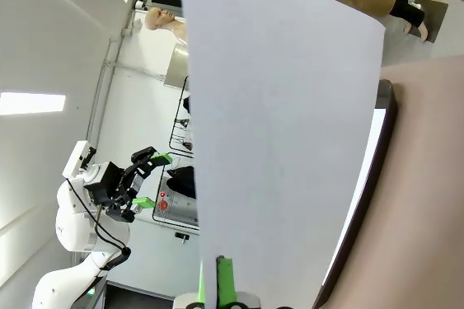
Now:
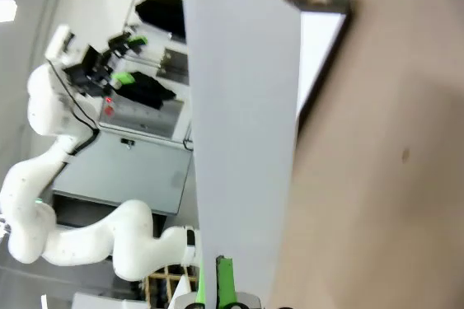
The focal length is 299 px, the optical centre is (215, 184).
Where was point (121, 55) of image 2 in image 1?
[145, 173]
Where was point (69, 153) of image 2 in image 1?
[100, 268]
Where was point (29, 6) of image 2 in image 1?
[80, 98]
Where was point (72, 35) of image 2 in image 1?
[93, 149]
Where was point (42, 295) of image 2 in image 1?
out of view
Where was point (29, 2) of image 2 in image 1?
[80, 95]
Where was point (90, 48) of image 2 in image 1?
[111, 165]
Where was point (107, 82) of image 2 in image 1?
[127, 206]
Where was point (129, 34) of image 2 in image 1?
[155, 149]
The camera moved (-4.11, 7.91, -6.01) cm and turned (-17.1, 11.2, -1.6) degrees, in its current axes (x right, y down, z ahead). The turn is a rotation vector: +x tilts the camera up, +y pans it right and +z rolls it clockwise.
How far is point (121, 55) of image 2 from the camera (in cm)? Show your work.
In image 1: (145, 173)
Lens distortion: too large to triangulate
Depth by eye ≈ 54.9 cm
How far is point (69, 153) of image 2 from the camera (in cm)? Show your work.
In image 1: (100, 268)
Lens distortion: too large to triangulate
Depth by eye ≈ 73.2 cm
